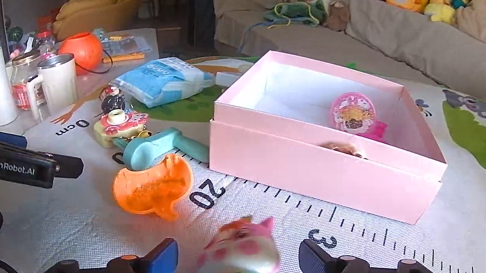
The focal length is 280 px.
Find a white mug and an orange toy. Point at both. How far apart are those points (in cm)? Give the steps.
White mug: at (55, 70), depth ≈ 44.9 cm
Orange toy: at (153, 190), depth ≈ 20.7 cm
Difference across the image ≈ 37.7 cm
Depth difference = 44.9 - 20.7 = 24.2 cm
Distance = sqrt(difference across the image^2 + depth difference^2) = sqrt(37.7^2 + 24.2^2) = 44.8 cm
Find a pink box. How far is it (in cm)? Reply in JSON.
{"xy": [270, 131], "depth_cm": 21.0}
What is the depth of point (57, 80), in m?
0.462
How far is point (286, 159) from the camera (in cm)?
21.9
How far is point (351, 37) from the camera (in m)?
1.344
